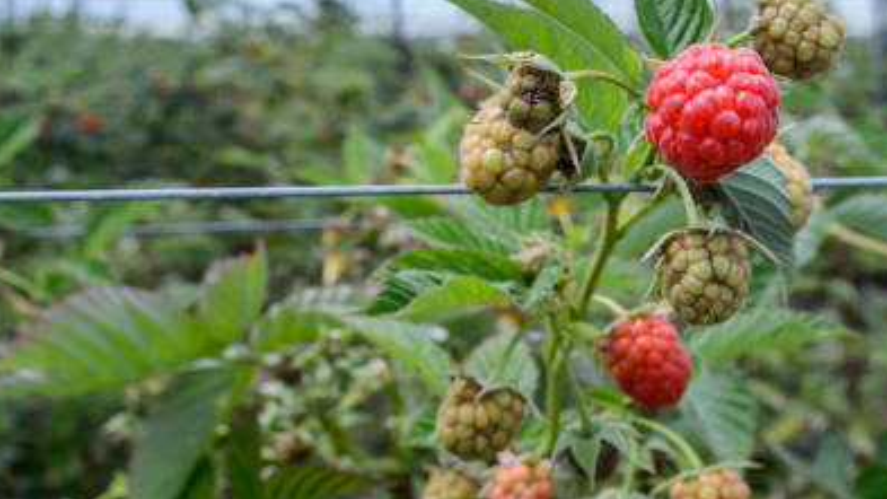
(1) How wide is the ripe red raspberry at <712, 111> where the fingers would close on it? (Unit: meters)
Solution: 0.021
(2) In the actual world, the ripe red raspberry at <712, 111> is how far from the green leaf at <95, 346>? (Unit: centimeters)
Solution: 18.7
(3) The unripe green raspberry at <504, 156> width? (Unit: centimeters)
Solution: 1.6
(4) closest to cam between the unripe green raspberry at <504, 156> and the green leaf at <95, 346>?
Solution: unripe green raspberry
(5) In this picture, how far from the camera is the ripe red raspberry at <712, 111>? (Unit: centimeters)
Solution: 19.6
